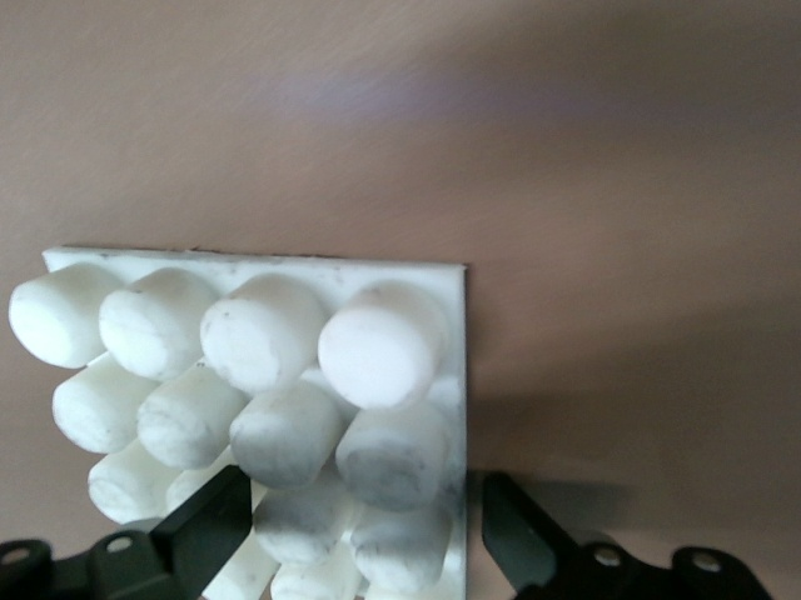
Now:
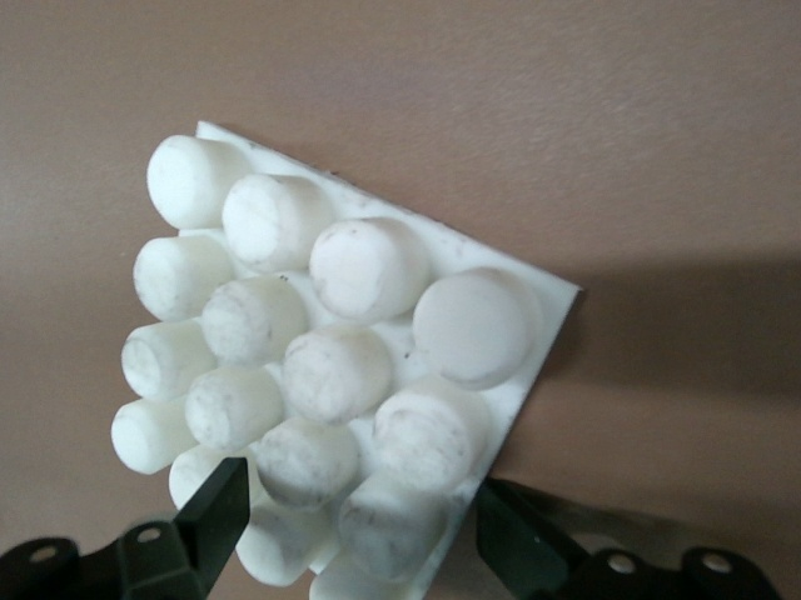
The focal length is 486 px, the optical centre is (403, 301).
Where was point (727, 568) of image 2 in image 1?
on the gripper
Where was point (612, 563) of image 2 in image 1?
on the gripper
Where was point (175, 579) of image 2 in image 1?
on the gripper
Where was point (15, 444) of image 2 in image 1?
out of view
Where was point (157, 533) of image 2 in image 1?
on the gripper
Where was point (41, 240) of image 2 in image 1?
out of view
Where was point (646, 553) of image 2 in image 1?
on the gripper
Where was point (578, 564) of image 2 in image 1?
on the gripper
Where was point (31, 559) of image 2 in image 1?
on the gripper
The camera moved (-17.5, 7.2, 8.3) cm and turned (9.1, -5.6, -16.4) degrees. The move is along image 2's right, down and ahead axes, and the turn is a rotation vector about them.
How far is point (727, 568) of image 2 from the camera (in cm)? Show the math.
Same point in image 1: it moves with the camera, so can't triangulate
Depth by eye ≈ 9.3 cm
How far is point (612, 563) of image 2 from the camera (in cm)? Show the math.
Same point in image 1: it moves with the camera, so can't triangulate
Depth by eye ≈ 10.1 cm
